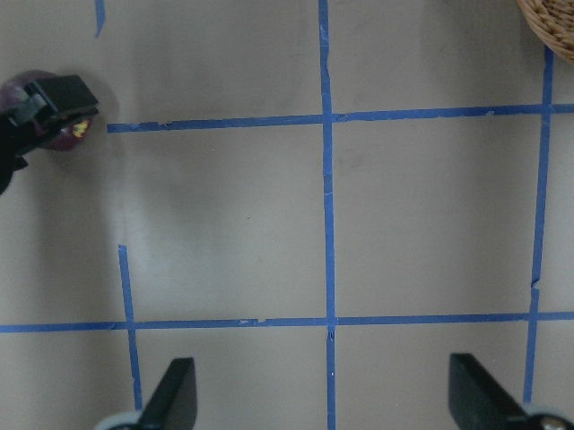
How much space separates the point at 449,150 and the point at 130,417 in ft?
1.672

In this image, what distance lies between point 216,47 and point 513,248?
40.1 centimetres

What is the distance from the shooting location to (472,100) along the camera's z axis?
450 millimetres

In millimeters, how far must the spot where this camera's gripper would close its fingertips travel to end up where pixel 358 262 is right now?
333

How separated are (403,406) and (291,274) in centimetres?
21.8

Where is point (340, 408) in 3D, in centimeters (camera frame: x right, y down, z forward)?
(6.4, 24.1, 51.9)

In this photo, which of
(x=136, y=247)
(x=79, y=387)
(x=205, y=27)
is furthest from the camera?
(x=79, y=387)

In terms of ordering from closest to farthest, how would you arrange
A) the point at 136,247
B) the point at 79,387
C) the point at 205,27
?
the point at 205,27
the point at 136,247
the point at 79,387

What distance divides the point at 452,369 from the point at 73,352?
0.515 meters

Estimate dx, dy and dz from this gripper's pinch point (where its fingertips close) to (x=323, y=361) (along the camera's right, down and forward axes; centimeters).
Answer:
(3.0, 12.1, 34.9)

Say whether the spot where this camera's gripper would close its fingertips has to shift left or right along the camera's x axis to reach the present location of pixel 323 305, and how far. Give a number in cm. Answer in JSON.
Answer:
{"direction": "right", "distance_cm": 2.9}

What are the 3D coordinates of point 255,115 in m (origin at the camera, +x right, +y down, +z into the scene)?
(-0.037, -0.111, 0.462)

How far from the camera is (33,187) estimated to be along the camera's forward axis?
0.487 meters

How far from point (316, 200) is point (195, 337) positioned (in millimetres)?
225

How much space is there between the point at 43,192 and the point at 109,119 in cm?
11.9

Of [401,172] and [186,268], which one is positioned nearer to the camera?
[401,172]

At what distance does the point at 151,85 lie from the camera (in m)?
0.461

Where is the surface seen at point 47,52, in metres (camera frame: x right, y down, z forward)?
(-0.267, -0.181, 0.460)

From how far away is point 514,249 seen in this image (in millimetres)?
476

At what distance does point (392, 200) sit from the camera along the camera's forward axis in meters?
0.472

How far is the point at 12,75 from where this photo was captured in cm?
46.6

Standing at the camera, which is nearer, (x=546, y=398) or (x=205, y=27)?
(x=205, y=27)

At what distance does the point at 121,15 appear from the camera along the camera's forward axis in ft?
1.477

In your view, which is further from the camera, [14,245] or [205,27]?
[14,245]

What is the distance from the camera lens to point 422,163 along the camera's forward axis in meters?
0.463

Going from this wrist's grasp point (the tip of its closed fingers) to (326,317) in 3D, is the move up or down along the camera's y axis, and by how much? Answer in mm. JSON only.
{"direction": "down", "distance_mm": 65}

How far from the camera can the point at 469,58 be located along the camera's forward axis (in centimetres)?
44.3
